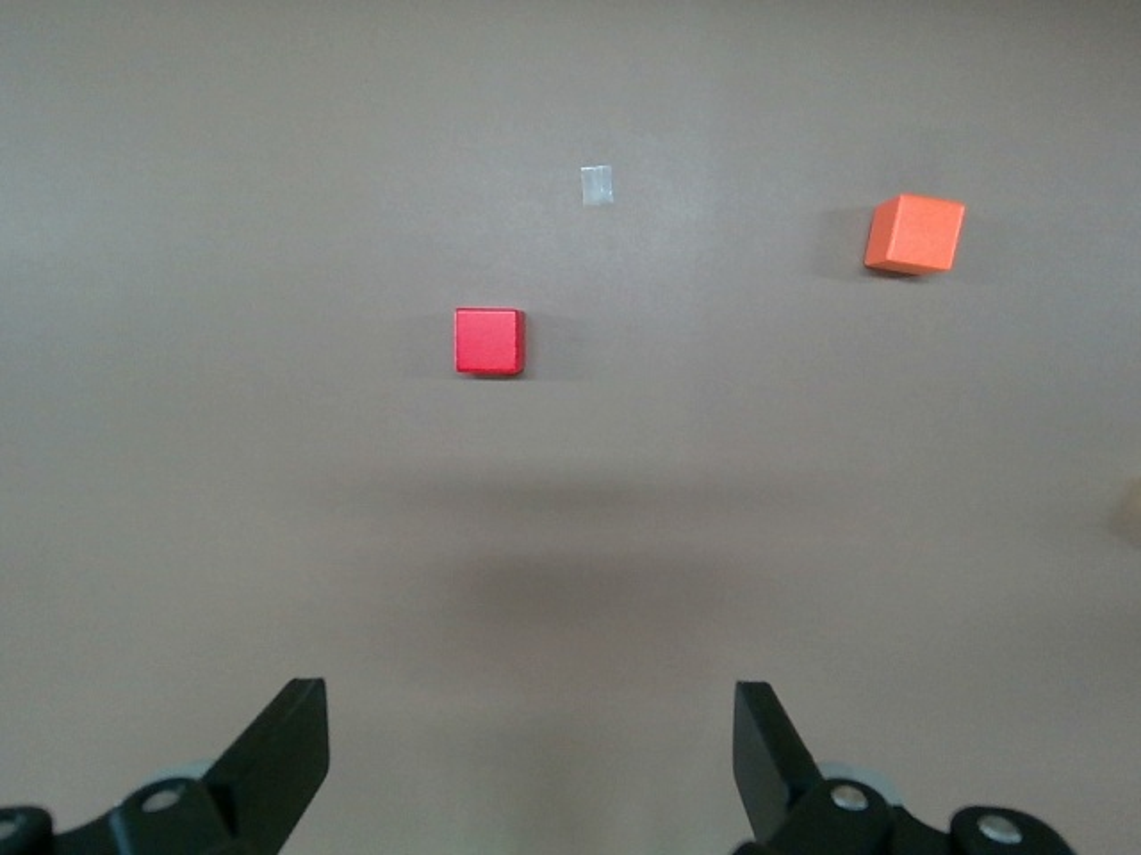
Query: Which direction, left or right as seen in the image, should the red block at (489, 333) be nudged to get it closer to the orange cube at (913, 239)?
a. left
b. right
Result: b
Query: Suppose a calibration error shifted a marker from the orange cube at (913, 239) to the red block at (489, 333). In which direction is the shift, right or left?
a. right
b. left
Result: b
